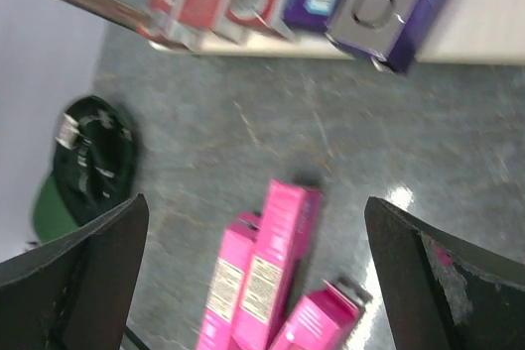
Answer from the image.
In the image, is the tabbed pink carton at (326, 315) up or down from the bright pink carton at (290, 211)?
down
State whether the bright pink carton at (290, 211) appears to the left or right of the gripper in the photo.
right
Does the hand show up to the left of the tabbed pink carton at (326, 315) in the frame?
yes
